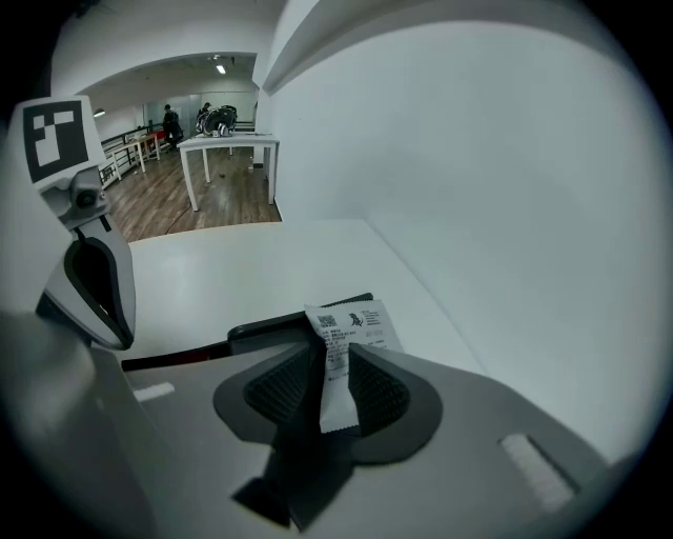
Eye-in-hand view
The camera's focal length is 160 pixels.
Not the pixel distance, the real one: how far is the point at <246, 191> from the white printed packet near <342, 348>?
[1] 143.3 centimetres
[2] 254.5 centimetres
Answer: [2] 254.5 centimetres
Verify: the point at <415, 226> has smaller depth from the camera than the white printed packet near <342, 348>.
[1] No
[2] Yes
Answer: [1] No
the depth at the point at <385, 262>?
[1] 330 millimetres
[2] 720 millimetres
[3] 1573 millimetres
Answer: [1] 330 millimetres
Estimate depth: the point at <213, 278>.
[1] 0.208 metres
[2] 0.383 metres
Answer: [1] 0.208 metres
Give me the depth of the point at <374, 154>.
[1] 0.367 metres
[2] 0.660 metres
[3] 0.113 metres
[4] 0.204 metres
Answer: [1] 0.367 metres
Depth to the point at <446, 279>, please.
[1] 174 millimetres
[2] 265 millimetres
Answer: [2] 265 millimetres
